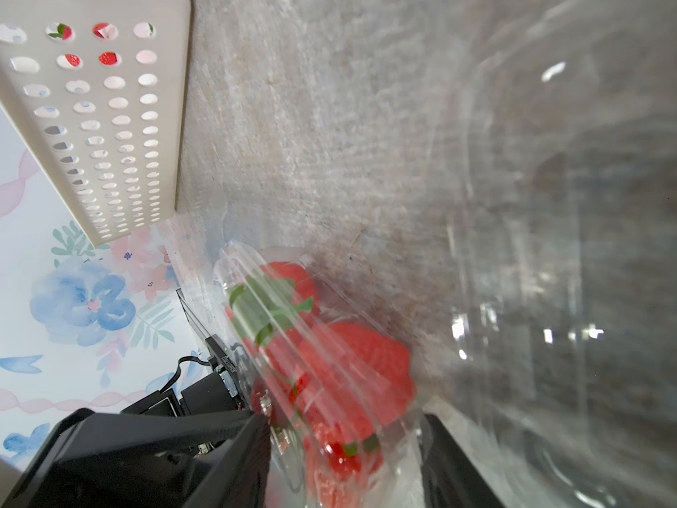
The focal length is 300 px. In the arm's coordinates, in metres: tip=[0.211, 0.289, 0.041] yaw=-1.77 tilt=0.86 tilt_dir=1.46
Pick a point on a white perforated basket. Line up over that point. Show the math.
White perforated basket: pixel (94, 113)
Spot straight below the gripper: (350, 430)
Offset right in the picture: about -0.186 m
Offset up in the picture: about 0.071 m
Picture right, in the arm's axes = (cos(yaw), sin(yaw)) = (cos(-1.77), sin(-1.77)) = (-0.198, -0.980)
Picture up, in the arm's axes = (-sin(yaw), cos(yaw)) = (0.980, -0.198)
Move = offset right * picture right + offset up * picture up = -0.186 * (-0.198, -0.980) + 0.071 * (0.980, -0.198) = (0.106, 0.168) m
Goal = tip + move = (0.211, 0.289) + (0.106, 0.168) = (0.317, 0.457) m
Length of the move = sqrt(0.106^2 + 0.168^2) = 0.199 m
Lined up to begin with (within 0.02 m)? 0.199 >= 0.02, so no
